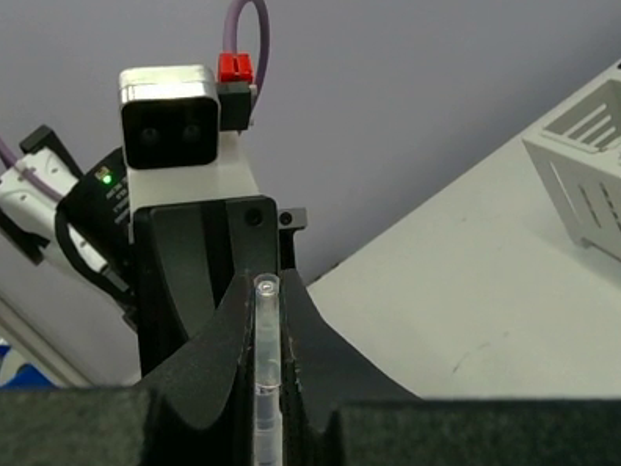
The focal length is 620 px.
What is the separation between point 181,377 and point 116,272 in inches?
11.76

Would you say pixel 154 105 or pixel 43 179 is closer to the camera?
pixel 154 105

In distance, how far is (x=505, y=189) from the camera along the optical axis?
28.92 inches

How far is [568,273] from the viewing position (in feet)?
1.92

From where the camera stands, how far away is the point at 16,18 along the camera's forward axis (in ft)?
2.11

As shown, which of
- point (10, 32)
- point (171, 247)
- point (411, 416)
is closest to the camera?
point (411, 416)

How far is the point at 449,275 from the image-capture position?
26.60 inches

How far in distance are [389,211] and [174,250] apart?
24.96 inches

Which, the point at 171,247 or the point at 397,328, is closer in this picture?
the point at 171,247

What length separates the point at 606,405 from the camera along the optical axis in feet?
0.12

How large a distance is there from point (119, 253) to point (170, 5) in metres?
0.44

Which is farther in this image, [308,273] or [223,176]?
[308,273]

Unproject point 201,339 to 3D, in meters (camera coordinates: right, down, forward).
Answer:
(-0.017, 0.017, 0.097)

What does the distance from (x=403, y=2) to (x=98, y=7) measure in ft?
1.19

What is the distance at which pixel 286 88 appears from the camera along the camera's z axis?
2.472ft

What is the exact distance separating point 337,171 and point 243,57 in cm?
53.2

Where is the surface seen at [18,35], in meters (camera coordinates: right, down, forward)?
(-0.323, -0.218, 0.649)

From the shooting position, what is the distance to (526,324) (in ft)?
1.87

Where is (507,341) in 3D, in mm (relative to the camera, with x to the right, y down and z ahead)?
(175, 96, 568)

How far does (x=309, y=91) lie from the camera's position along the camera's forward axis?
2.502ft

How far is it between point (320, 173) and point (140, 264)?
0.57 metres

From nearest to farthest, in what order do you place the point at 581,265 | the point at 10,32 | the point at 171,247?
the point at 171,247 → the point at 581,265 → the point at 10,32

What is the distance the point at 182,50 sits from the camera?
0.70m
